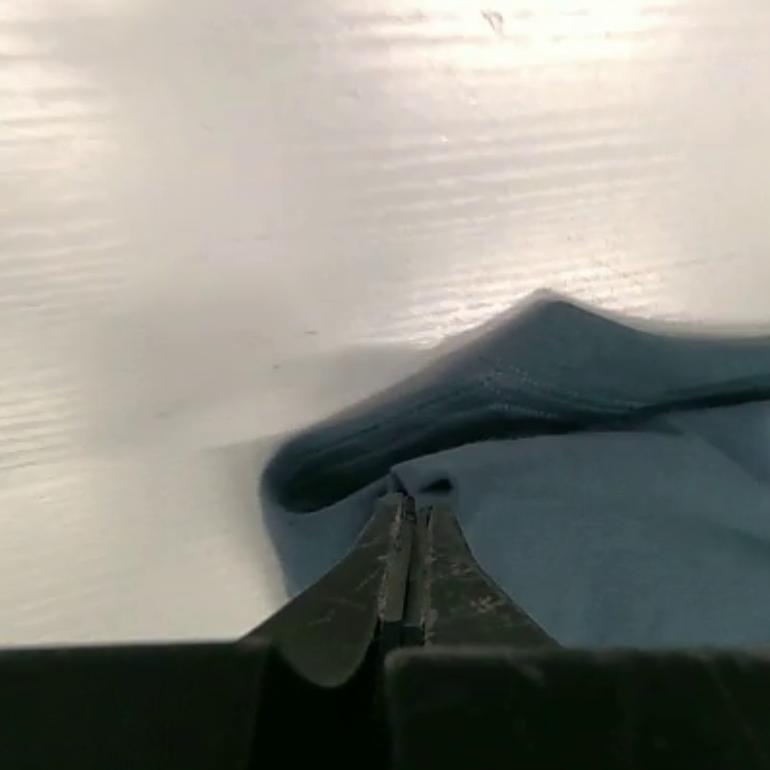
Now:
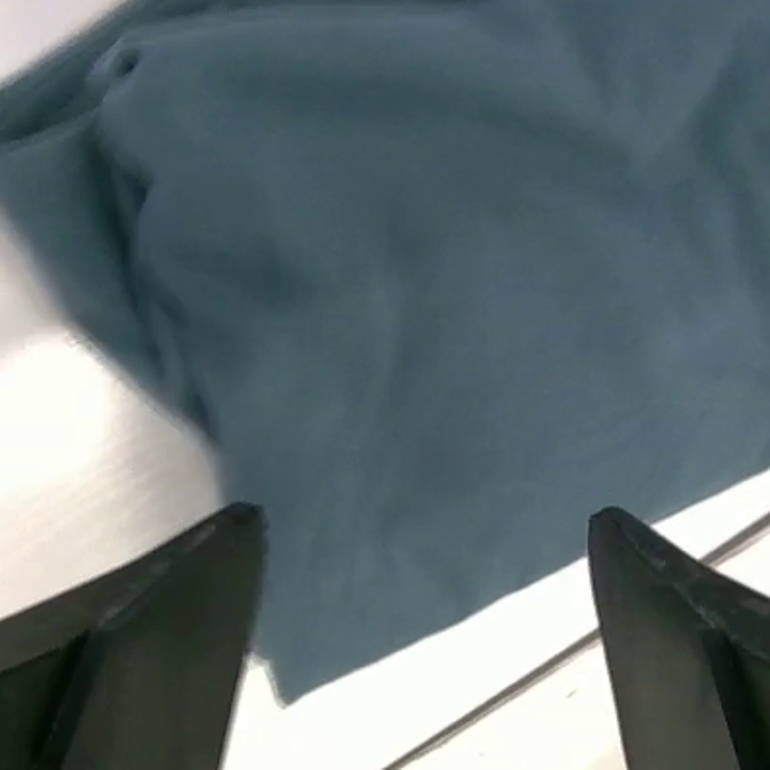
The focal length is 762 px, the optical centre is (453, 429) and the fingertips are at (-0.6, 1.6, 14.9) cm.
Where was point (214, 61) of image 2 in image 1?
[498, 480]
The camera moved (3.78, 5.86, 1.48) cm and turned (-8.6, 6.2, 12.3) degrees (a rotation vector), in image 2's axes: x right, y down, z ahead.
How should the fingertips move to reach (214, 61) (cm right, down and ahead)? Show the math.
Match in image 1: (498, 480)
Lens distortion: small
Without the rotation = (498, 480) rotated by (8.6, -6.2, -12.3) degrees = (414, 364)
Parallax in y = 364 - 61 = 303 px
Pixels from centre = 364 - 429 = -65 px
Depth = (focal length * move down - pixels from centre * move ahead) / parallax = (762 * 5.86 - (-65) * 1.48) / 303 = (4465.32 - (-96.2)) / 303 = 4561.52 / 303 = 15.1 cm
Right of the camera = (x - centre x) * depth / focal length = (214 - 453) * 15.1 / 762 = -4.7 cm
Down from the camera = (y - centre y) * depth / focal length = (61 - 429) * 15.1 / 762 = -7.3 cm
From the fingertips = (right, down, depth) - fingertips = (-4.7, -7.3, 15.1) - (-0.6, 1.6, 14.9) = (-4.1, -8.9, 0.2) cm
Between the fingers? no
